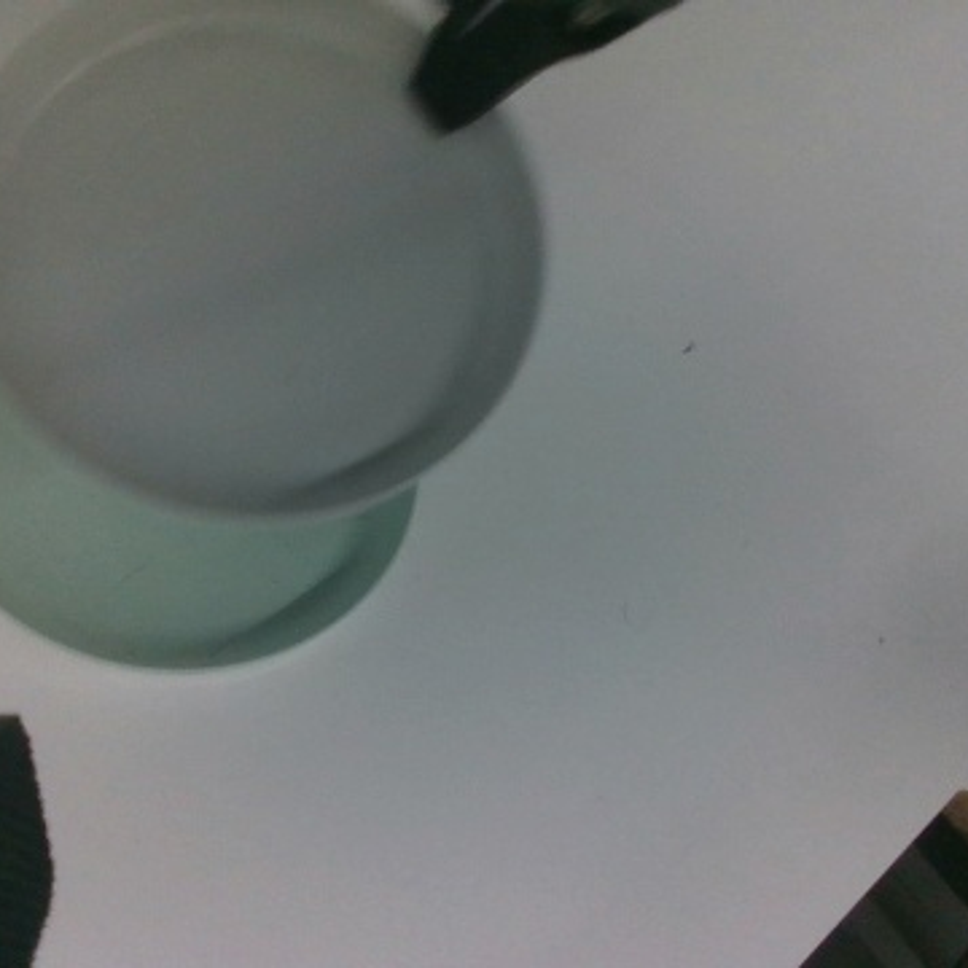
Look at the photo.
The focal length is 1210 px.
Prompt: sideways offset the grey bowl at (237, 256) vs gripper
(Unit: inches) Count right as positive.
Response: -3.0

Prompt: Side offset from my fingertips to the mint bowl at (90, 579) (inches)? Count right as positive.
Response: -5.6

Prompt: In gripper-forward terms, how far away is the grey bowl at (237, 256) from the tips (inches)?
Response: 11.5

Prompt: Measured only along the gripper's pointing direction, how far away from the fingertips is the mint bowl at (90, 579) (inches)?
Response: 12.1

